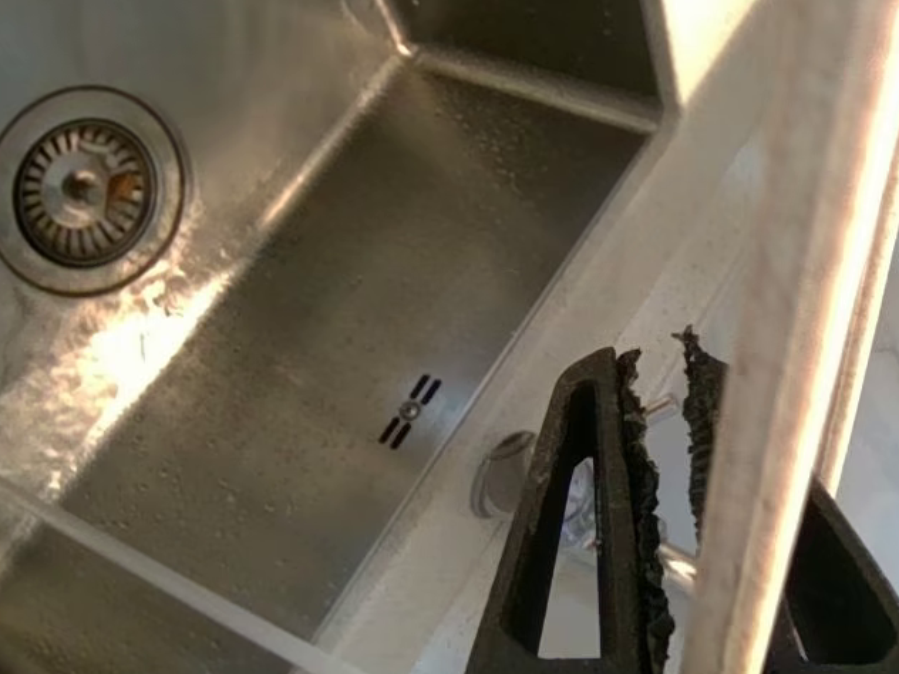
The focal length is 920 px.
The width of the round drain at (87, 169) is 11.5 centimeters.
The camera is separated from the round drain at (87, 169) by 49.6 centimeters.
